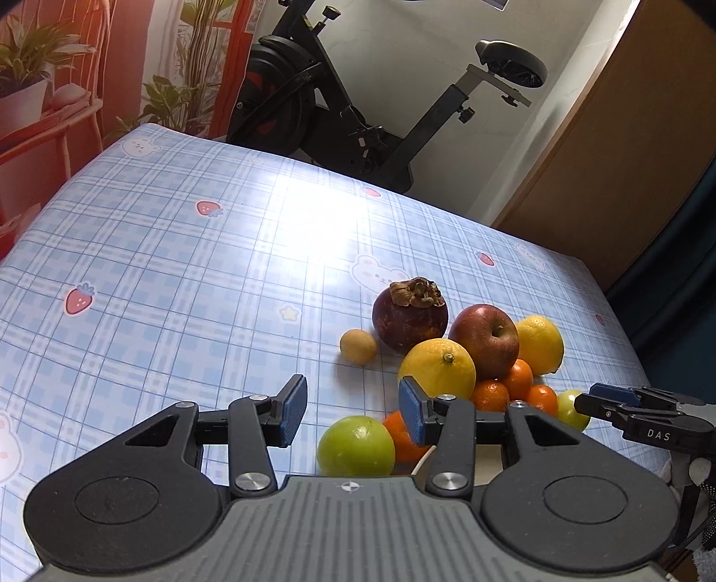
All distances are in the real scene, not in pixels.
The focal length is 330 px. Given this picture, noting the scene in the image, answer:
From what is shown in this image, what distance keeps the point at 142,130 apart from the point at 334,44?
102.9 centimetres

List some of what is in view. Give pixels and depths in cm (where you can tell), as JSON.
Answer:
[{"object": "mangosteen", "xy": [410, 318], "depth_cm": 24.1}, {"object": "small brown fruit", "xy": [358, 347], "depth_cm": 24.2}, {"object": "red apple", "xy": [486, 340], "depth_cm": 24.6}, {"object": "exercise bike", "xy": [340, 103]}, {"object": "blue checked tablecloth", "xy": [179, 278], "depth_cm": 24.4}, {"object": "wooden panel", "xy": [627, 134]}]

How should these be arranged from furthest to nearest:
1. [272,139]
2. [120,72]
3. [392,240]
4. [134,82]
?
[272,139]
[134,82]
[120,72]
[392,240]

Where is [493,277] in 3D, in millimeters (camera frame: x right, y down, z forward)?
(187, -33, 408)

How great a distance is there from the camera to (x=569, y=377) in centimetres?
33.7

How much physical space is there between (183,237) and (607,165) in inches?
28.29

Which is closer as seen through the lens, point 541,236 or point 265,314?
point 265,314

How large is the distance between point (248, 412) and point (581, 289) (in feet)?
2.058

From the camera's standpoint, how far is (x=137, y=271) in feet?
0.759

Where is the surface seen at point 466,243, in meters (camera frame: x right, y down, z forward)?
(0.160, -0.081, 0.439)

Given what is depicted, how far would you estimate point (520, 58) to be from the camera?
56.5 cm

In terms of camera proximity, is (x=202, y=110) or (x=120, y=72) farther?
(x=202, y=110)

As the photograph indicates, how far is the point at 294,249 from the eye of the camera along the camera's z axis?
312 mm

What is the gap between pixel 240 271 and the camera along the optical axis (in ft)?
0.890

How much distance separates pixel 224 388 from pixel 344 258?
0.579ft

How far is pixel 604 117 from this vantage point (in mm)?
419

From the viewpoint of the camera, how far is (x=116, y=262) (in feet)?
0.748

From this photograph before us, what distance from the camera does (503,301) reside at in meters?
0.383
